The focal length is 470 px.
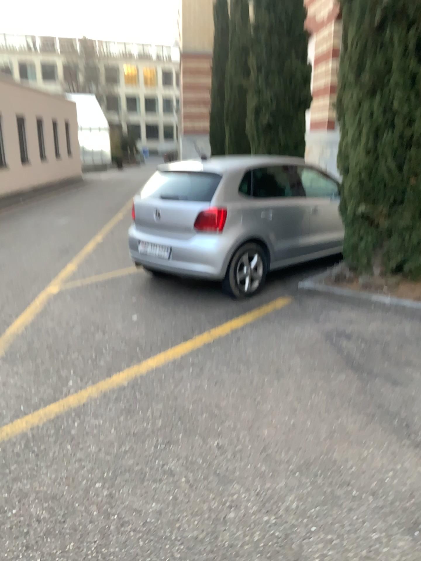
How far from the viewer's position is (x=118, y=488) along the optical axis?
220cm

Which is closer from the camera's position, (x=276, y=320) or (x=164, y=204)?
(x=276, y=320)

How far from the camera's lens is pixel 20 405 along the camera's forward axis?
9.77 feet

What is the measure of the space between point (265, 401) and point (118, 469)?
3.29ft

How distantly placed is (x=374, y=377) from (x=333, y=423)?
27.5 inches

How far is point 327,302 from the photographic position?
4414mm

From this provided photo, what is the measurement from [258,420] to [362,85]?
11.0 feet

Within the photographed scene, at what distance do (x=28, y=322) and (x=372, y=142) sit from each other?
365 cm

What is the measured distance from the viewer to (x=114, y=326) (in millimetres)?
4039

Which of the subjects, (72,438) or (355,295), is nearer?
(72,438)

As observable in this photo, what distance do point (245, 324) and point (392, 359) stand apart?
46.6 inches

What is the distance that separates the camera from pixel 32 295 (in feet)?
15.6

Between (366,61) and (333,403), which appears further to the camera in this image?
(366,61)

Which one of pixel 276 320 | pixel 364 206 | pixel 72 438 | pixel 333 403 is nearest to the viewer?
pixel 72 438

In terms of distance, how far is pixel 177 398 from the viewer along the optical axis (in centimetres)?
296

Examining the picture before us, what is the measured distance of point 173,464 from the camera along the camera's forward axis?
2.36 meters

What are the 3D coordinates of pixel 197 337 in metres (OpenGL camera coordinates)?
(-0.10, -0.50, -3.70)

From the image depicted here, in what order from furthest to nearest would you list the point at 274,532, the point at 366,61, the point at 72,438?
the point at 366,61 → the point at 72,438 → the point at 274,532

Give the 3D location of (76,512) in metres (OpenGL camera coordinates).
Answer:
(-0.58, -1.04, -2.05)

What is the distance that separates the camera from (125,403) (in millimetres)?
2932

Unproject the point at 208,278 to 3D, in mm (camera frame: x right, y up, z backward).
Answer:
(-13, -39, -4613)

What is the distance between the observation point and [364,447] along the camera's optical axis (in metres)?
2.47

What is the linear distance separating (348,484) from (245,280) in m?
2.68
